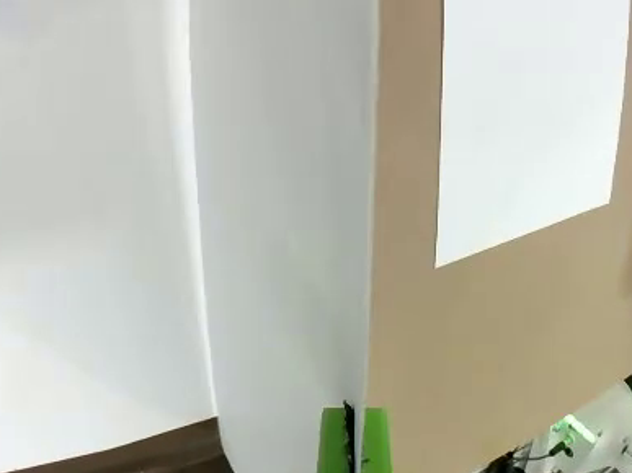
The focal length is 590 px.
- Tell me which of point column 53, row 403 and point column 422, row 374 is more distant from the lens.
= point column 422, row 374
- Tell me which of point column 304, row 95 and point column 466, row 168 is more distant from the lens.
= point column 466, row 168
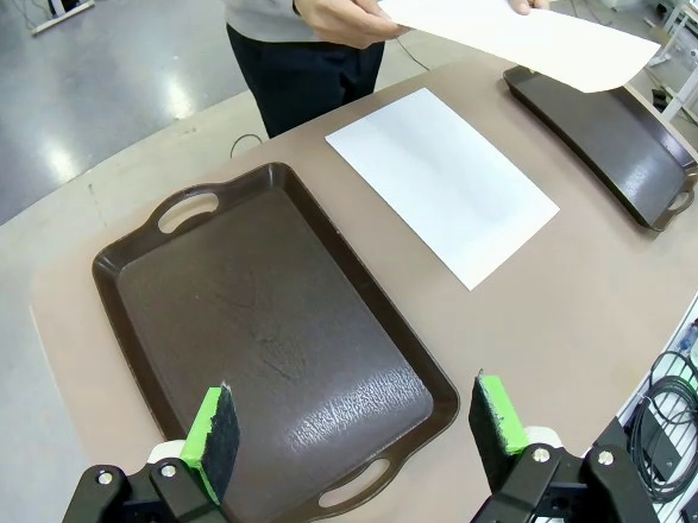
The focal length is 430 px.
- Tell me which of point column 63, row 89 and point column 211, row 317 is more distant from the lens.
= point column 63, row 89
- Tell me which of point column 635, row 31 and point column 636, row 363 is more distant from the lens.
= point column 635, row 31
